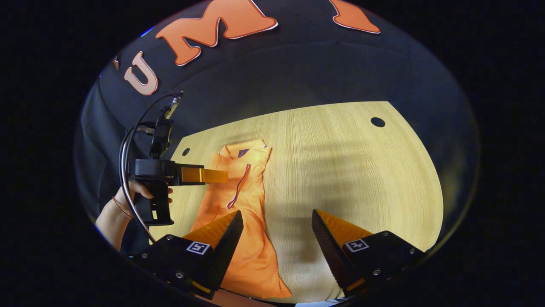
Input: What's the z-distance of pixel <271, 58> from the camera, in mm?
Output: That's 302 millimeters.
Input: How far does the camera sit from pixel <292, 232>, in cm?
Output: Around 25.2 centimeters.
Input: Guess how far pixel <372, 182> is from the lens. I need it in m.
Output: That's 0.255 meters.
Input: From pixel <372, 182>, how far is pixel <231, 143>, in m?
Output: It comes to 0.492 meters.
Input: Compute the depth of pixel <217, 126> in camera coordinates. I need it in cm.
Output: Its depth is about 62.9 centimeters.
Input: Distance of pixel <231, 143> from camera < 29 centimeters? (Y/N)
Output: N
